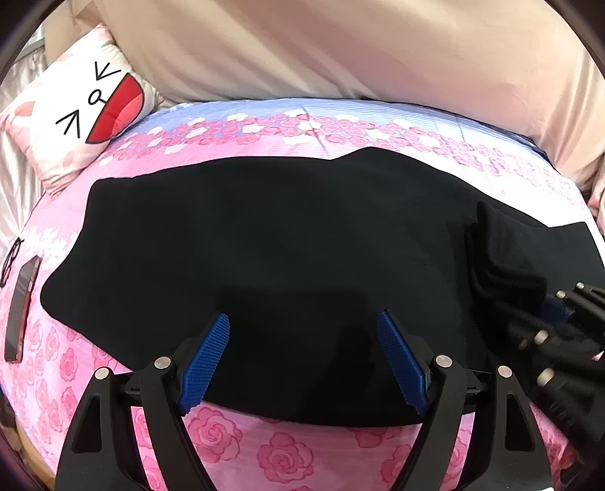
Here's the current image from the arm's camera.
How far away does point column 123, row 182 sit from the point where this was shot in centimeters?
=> 18.7 cm
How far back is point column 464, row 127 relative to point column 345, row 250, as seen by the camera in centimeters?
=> 18.2 cm
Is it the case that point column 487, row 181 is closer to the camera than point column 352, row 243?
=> Nope
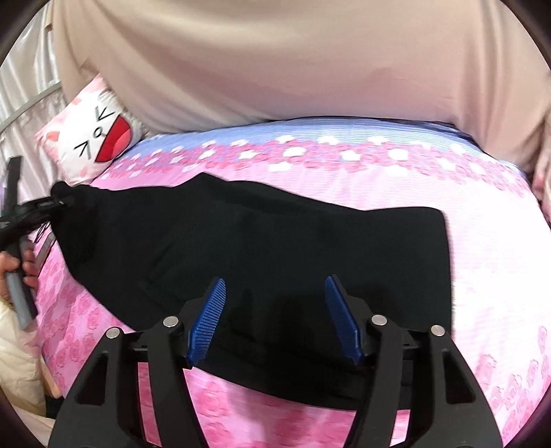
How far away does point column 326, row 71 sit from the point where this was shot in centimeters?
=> 29.5 cm
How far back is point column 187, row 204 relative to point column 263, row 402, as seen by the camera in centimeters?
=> 15.7 cm
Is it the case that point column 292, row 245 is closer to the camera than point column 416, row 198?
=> Yep
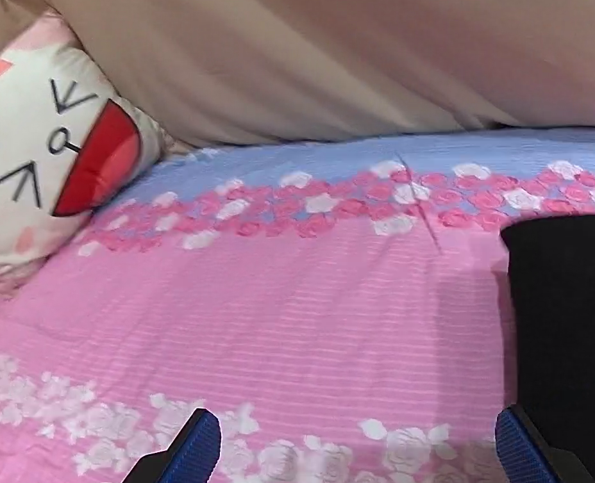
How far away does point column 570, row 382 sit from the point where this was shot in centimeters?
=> 15.0 cm
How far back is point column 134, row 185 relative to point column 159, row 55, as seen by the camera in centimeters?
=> 13.8 cm
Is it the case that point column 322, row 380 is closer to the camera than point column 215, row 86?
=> Yep
